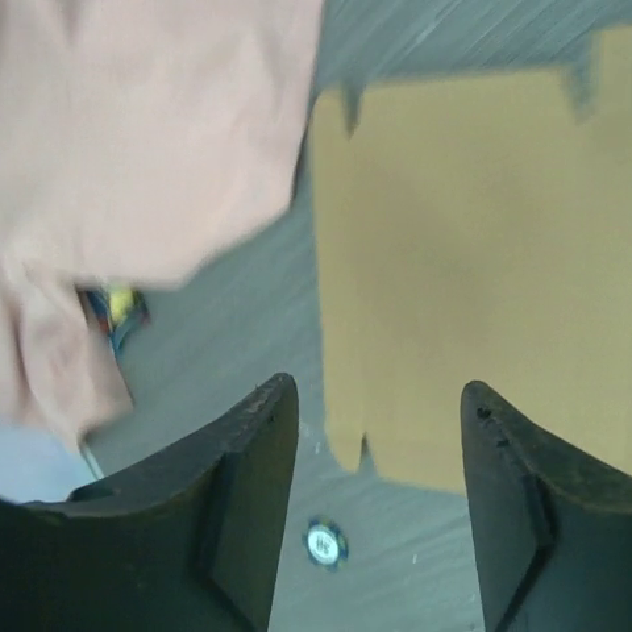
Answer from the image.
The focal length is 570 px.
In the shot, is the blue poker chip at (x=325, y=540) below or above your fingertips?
below
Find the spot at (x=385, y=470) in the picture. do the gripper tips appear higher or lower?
higher
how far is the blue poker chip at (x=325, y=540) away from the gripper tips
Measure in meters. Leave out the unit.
0.314
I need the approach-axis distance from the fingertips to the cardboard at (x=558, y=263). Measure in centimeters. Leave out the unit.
14.2
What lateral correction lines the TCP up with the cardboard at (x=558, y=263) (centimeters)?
right by 9.8
